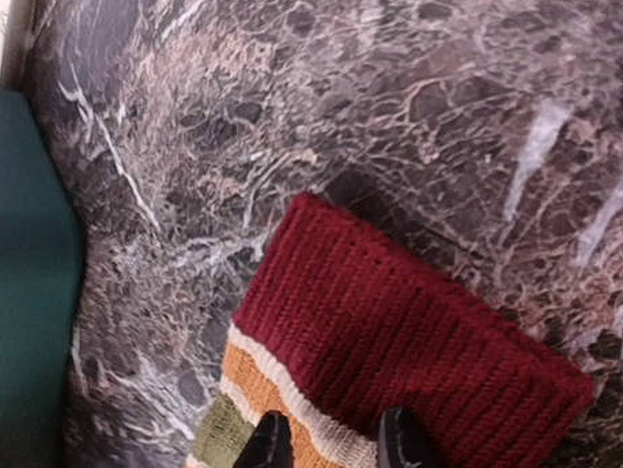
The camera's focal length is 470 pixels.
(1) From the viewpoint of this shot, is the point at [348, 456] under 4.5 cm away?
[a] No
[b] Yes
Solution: a
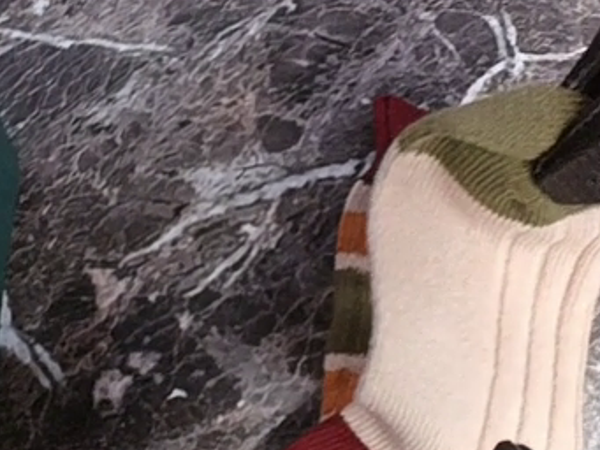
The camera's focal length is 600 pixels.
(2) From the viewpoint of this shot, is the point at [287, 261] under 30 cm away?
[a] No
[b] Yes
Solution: b
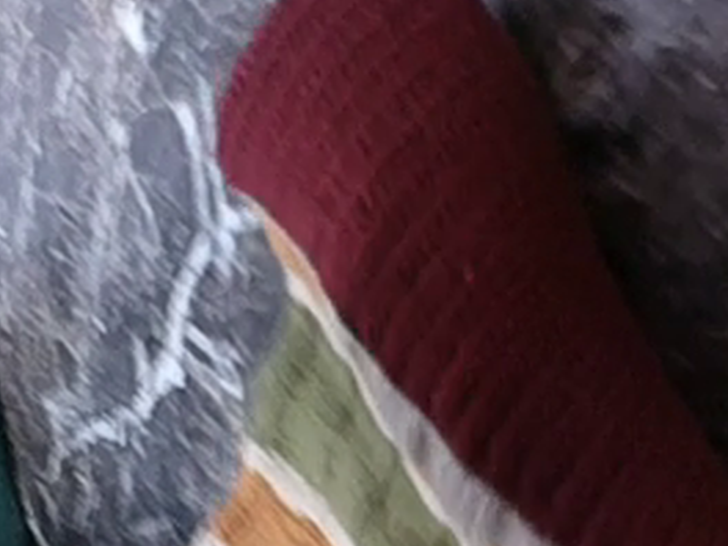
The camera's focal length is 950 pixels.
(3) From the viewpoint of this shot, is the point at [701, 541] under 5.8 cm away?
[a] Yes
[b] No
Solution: b
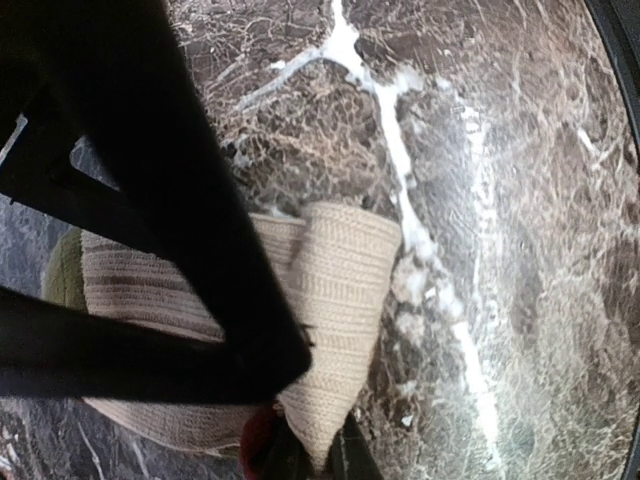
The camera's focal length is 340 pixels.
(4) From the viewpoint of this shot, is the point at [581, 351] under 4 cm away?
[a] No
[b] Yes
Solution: a
